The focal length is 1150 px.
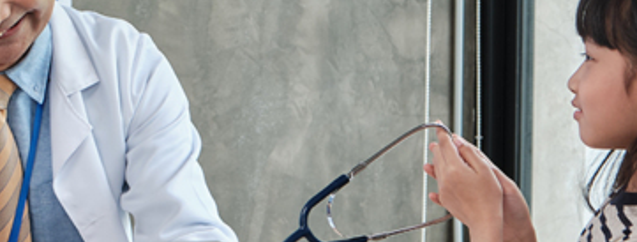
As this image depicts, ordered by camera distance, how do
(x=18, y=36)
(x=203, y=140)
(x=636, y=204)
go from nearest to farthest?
(x=636, y=204)
(x=18, y=36)
(x=203, y=140)

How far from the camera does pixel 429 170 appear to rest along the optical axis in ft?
5.44

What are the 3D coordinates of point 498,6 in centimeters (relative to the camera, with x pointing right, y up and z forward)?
(49, 32, 317)

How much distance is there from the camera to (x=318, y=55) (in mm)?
3110

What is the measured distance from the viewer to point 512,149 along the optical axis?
10.4 ft

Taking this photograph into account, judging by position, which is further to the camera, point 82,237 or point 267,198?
point 267,198

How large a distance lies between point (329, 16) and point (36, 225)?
4.62ft

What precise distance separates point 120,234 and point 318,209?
1.26 m

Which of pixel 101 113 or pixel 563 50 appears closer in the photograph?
pixel 101 113

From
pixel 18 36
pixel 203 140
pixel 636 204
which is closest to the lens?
pixel 636 204

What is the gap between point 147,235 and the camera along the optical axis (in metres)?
1.91

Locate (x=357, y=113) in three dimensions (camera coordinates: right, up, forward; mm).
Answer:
(107, 20, 3174)

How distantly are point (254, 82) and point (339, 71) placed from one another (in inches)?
9.8

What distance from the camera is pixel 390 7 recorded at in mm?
3165

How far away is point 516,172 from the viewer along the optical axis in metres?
3.15

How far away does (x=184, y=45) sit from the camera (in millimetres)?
2943

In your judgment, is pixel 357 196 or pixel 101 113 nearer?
pixel 101 113

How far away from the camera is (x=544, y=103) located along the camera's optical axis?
122 inches

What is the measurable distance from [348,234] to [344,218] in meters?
0.05

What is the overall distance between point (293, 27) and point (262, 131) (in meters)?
0.29

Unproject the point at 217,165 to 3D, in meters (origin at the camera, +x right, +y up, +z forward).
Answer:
(-0.27, -0.12, 3.03)

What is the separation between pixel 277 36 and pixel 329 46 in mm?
154

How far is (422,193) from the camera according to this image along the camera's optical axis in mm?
3279
